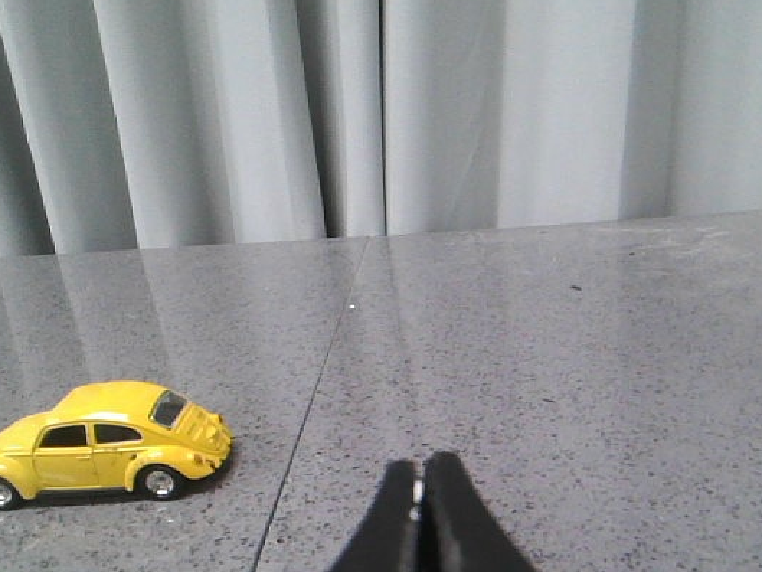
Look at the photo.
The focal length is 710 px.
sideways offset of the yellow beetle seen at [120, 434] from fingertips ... left: 12.6 centimeters
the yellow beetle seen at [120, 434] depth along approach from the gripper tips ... 15.8 centimeters
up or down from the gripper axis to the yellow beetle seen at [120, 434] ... down
